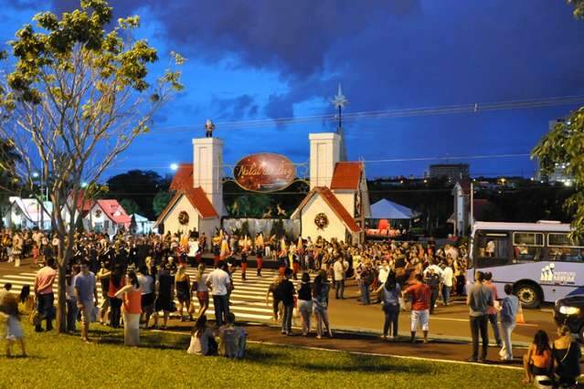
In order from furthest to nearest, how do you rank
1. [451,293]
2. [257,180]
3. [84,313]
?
1. [257,180]
2. [451,293]
3. [84,313]

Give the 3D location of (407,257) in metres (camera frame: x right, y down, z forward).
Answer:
(4.77, 2.63, 22.66)

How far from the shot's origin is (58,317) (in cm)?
1340

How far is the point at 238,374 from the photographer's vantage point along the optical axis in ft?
32.5

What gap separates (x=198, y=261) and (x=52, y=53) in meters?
17.4

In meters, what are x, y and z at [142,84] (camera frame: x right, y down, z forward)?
(-3.85, -2.83, 14.06)

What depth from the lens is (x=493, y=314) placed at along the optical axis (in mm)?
11844

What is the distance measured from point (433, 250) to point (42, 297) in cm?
1634

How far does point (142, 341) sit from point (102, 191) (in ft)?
16.8

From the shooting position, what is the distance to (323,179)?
36.0 meters

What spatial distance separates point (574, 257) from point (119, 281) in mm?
14869

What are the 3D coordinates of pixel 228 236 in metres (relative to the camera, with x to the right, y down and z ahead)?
(-4.03, 2.66, 34.97)

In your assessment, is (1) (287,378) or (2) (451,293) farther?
(2) (451,293)

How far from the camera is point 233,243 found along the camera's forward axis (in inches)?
1316

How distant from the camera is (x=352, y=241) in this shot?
34.9 meters

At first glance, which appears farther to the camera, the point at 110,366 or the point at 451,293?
the point at 451,293

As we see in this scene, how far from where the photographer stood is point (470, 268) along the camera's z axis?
1983 cm

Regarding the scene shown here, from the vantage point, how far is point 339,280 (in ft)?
67.9

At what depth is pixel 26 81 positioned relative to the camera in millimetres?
12875

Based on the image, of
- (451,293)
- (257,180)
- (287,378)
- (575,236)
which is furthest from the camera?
(257,180)

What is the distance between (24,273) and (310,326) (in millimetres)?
18645

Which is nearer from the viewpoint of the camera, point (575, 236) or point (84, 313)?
point (575, 236)

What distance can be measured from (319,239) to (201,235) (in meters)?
9.32
